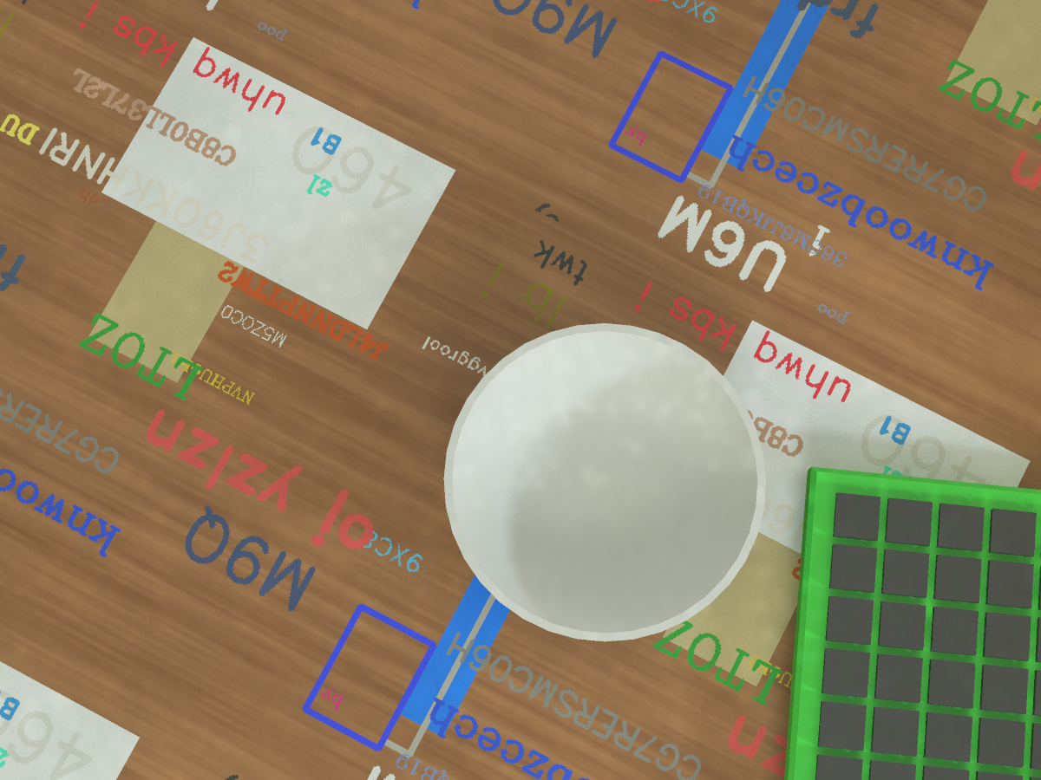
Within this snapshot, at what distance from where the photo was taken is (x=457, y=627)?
747mm

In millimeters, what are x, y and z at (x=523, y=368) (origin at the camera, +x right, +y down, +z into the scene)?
(1, -8, 742)

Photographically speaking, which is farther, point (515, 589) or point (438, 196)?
point (438, 196)

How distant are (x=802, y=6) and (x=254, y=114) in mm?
219

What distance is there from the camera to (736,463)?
2.422 ft

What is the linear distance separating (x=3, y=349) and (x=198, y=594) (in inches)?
4.75

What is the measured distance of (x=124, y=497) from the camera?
0.756 m

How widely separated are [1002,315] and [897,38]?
11.8 cm

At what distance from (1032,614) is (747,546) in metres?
0.109

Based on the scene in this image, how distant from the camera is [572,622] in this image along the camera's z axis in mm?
722

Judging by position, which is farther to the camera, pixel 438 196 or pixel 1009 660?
pixel 438 196

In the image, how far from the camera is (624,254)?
776 millimetres

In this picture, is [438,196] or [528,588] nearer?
[528,588]

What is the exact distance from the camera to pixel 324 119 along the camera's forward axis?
78.6 cm

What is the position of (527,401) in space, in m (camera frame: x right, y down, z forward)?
(0.002, 0.004, 0.751)

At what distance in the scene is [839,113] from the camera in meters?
0.787

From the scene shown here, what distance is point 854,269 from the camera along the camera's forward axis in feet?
2.542

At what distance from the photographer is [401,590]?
750mm

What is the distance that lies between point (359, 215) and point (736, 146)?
0.148 metres

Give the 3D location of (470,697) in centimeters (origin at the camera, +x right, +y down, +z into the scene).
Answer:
(-1.8, 11.3, 74.2)

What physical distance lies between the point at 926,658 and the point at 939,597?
2.2cm
